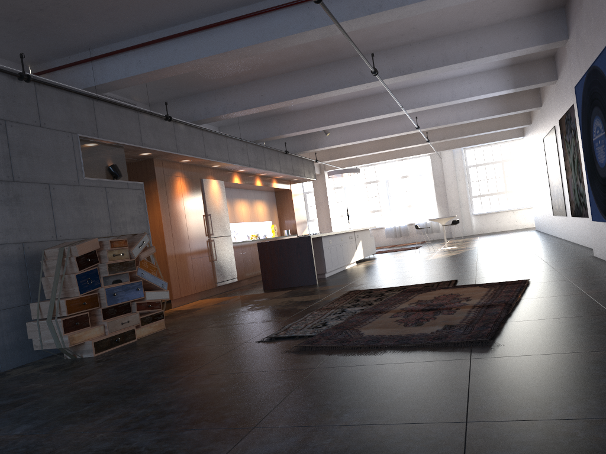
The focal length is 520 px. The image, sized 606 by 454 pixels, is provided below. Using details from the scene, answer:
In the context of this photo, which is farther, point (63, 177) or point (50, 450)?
point (63, 177)

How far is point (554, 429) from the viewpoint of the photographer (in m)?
2.26

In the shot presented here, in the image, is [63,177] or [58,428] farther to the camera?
[63,177]

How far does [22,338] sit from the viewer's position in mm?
5732

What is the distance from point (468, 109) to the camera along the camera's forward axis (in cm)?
1425

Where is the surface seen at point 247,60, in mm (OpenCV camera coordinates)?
(-1280, -2938, 8619)

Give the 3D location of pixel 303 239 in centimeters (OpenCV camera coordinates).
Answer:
(-43, 1, 1024)

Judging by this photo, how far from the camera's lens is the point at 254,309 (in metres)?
7.71

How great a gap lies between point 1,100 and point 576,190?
9856mm

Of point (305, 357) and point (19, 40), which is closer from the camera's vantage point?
point (305, 357)

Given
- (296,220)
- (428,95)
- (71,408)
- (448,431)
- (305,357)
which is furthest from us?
(296,220)

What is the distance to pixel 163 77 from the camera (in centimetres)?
742

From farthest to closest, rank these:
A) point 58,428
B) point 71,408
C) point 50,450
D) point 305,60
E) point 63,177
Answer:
point 305,60, point 63,177, point 71,408, point 58,428, point 50,450

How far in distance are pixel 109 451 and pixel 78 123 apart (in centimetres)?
546

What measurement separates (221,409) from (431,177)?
20.9 meters

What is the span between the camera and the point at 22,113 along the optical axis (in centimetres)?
613

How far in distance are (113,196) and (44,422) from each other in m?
4.59

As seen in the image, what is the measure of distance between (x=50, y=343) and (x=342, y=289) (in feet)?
14.9

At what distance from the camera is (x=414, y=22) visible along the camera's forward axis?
7.97m

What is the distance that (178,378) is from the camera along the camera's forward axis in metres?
4.11

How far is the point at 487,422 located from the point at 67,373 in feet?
13.3

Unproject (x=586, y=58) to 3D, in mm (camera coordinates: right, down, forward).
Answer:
(3606, -2481, 7232)

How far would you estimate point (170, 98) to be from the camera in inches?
400
